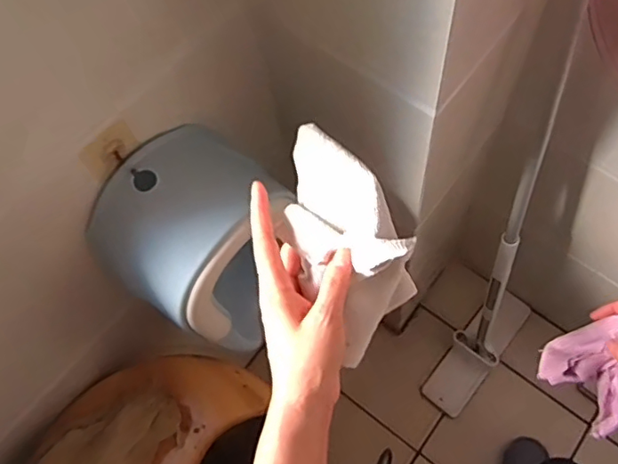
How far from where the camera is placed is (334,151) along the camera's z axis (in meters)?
0.414

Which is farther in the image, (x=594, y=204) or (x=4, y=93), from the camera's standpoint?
(x=594, y=204)

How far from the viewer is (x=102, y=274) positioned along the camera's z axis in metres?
0.807

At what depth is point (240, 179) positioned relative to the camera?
687 millimetres

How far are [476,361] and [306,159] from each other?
3.720 ft

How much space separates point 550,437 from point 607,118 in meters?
0.925

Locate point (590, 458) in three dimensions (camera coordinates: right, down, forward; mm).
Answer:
(737, 590, 1353)

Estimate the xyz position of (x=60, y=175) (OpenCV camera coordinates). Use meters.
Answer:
(-0.262, -0.061, 0.622)

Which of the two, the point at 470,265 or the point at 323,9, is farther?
the point at 470,265

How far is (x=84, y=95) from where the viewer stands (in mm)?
627

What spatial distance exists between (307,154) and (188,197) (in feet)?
0.875

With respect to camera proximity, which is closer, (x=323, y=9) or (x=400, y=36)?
(x=400, y=36)

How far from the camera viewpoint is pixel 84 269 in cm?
77.5

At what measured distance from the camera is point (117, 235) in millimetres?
656

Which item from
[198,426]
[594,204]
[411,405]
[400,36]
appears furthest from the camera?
[411,405]

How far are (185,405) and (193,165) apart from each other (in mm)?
392

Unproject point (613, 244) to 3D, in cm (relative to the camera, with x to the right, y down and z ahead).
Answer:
(59.8, 2.5, 100.5)

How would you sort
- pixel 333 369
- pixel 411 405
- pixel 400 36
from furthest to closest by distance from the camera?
pixel 411 405 > pixel 400 36 > pixel 333 369

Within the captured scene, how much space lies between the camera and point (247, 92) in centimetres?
74.9

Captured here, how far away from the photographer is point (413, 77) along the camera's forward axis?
52.4 centimetres

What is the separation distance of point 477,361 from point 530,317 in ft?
0.754

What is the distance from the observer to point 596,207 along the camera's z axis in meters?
0.945

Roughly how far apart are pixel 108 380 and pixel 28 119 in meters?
0.448
